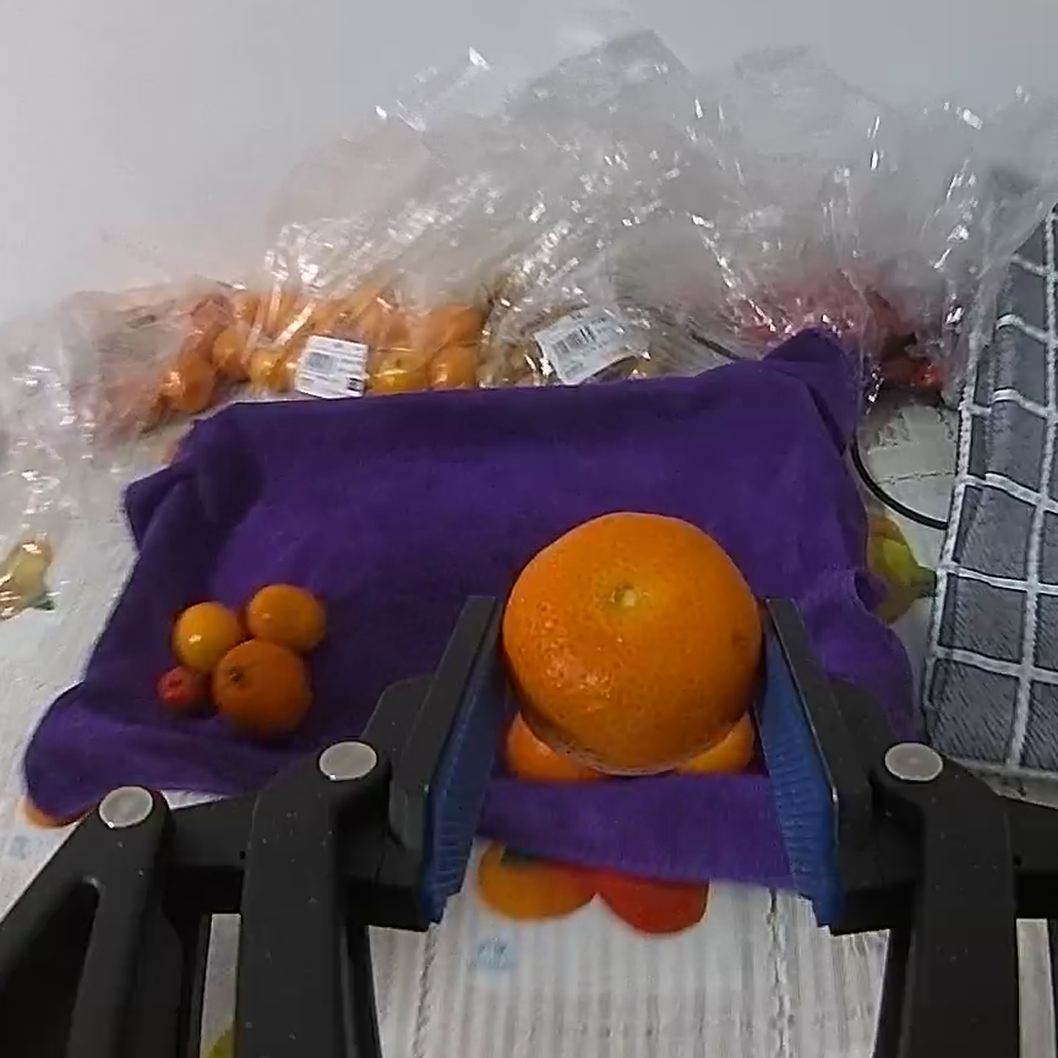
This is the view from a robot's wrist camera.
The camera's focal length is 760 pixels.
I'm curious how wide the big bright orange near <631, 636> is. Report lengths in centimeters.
3.8cm

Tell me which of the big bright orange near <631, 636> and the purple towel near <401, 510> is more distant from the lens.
the purple towel

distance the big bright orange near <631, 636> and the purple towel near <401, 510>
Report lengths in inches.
11.6in

